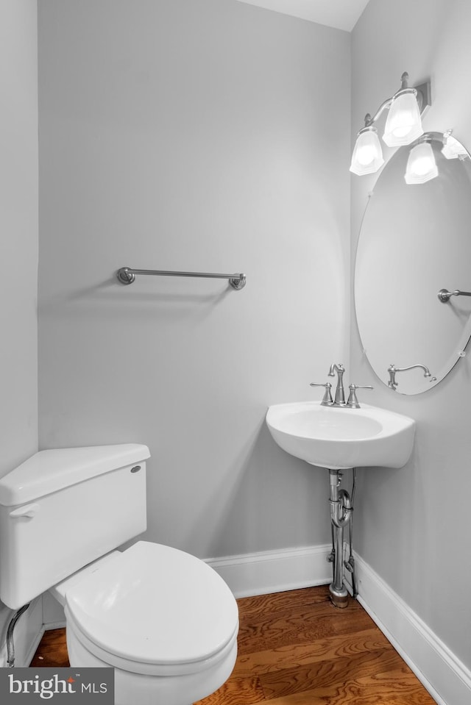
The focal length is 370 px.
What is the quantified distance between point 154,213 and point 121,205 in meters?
0.12

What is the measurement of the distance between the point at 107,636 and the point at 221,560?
2.53ft

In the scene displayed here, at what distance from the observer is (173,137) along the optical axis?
1437 mm

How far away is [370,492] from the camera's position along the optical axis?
4.94 ft

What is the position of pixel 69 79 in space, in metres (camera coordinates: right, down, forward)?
(-0.60, -0.99, 1.33)

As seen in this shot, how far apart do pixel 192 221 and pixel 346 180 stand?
73cm

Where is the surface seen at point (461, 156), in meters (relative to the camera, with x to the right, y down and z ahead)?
(0.65, -0.56, 1.06)

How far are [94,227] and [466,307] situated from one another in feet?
4.17

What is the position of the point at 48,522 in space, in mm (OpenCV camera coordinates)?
(-533, 484, 1049)

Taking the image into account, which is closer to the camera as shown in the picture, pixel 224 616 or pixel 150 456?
pixel 224 616

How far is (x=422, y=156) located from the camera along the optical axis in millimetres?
1201

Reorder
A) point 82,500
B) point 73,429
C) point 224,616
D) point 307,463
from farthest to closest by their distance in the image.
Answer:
point 307,463 > point 73,429 > point 82,500 > point 224,616

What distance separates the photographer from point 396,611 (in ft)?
4.27

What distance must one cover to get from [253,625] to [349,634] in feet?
1.15

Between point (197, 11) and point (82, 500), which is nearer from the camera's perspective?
point (82, 500)

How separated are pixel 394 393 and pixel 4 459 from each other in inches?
51.5

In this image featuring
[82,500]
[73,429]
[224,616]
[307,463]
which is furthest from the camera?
[307,463]

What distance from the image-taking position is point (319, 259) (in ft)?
5.30

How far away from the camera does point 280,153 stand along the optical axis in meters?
1.56

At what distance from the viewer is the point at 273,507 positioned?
159 centimetres

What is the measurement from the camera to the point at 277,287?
5.13 ft

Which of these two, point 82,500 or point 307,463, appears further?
point 307,463

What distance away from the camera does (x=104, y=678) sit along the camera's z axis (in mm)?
807
